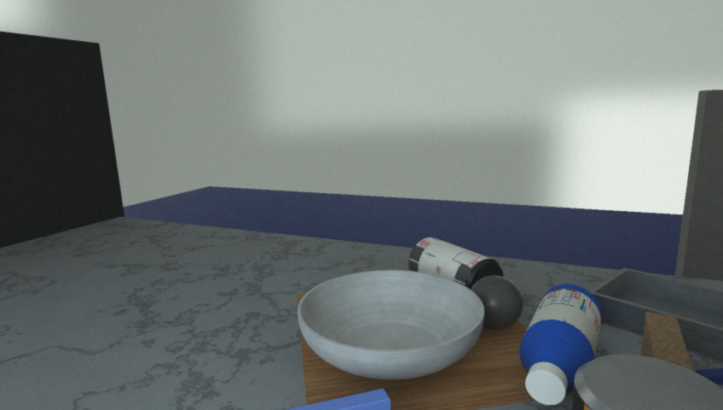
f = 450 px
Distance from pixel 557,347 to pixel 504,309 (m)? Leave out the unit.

0.11

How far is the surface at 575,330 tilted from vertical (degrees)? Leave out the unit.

61

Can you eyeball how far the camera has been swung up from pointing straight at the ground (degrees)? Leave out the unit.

78

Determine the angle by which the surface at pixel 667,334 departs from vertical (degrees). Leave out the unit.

90

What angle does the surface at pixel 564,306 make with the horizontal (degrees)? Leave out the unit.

0

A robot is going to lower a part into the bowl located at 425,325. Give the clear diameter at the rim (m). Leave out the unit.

0.18

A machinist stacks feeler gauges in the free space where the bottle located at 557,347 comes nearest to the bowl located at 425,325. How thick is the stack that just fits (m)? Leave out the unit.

0.04

